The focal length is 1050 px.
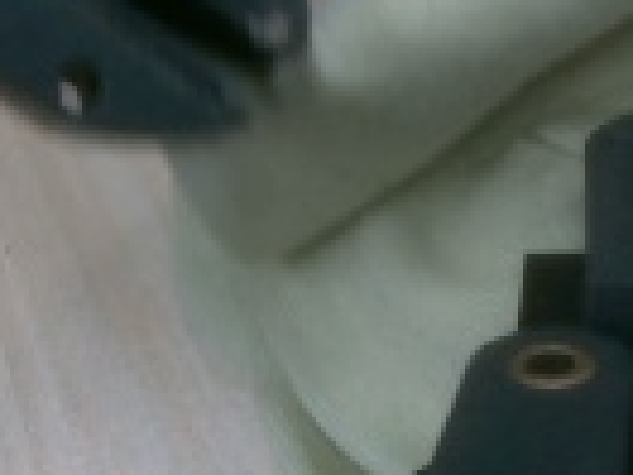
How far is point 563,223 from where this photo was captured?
0.374 feet

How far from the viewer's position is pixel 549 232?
0.377 ft

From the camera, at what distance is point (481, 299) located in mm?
115

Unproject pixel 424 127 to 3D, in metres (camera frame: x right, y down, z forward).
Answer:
(0.011, -0.012, 0.111)

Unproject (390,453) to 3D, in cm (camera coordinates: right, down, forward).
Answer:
(0.8, 2.3, 11.6)

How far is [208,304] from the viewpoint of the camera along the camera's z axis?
0.149 m

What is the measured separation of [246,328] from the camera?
145 mm

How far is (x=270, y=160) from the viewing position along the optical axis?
0.119m

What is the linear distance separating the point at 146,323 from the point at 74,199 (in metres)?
0.025

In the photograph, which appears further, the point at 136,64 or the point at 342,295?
the point at 342,295

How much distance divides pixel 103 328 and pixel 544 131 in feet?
0.229

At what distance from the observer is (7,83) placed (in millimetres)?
79

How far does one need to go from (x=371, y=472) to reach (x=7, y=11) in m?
0.063

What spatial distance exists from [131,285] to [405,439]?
0.178 ft

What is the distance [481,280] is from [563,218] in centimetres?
1.1

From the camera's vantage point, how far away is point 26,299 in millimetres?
162

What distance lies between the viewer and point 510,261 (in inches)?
4.56

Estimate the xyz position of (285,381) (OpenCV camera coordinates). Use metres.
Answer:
(-0.003, 0.018, 0.139)

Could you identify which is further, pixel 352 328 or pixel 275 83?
pixel 352 328
